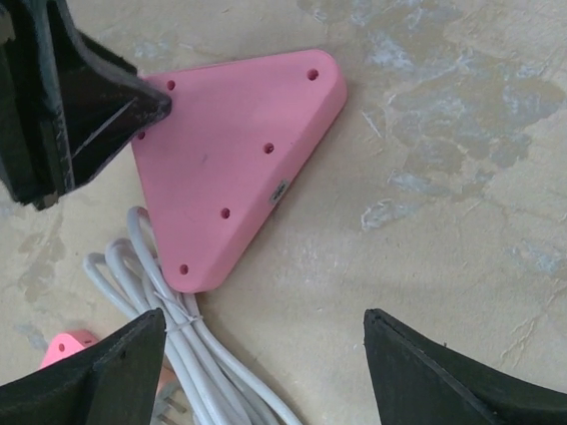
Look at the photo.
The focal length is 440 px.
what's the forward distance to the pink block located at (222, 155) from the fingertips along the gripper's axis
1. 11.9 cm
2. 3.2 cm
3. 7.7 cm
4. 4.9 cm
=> 1
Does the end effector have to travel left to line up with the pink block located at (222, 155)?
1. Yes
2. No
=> 1
